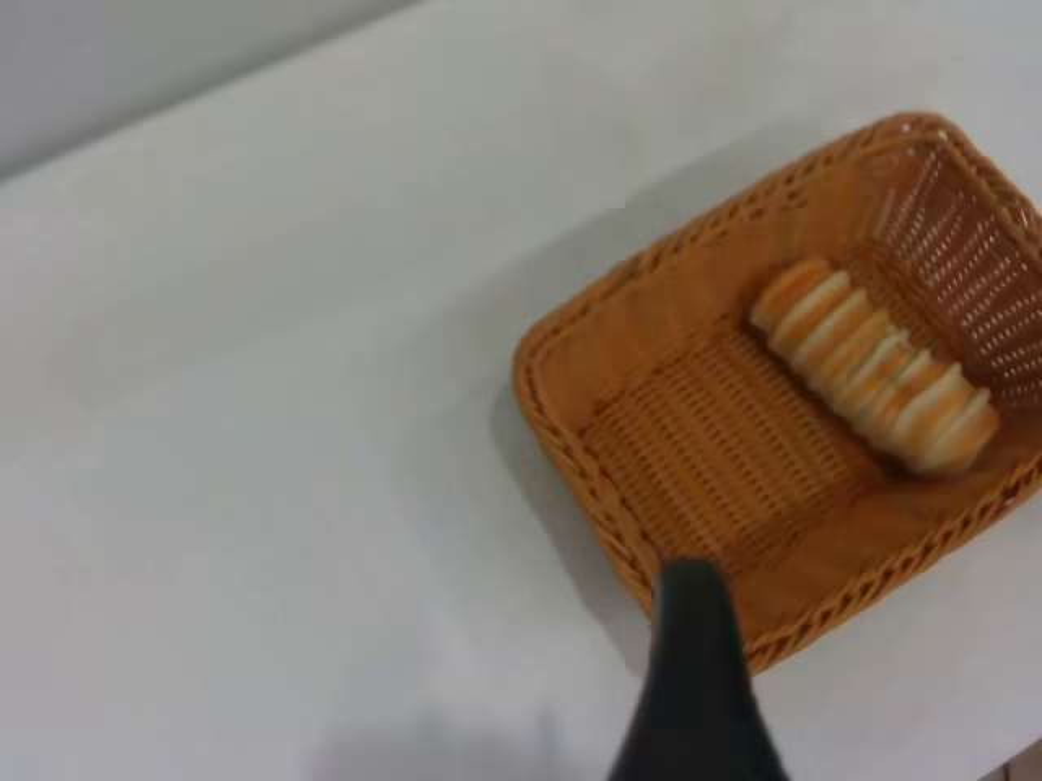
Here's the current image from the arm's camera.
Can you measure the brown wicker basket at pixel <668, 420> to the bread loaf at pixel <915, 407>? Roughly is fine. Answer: 13 cm
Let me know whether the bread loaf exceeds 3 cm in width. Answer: yes
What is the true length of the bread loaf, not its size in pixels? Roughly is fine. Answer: 15 cm
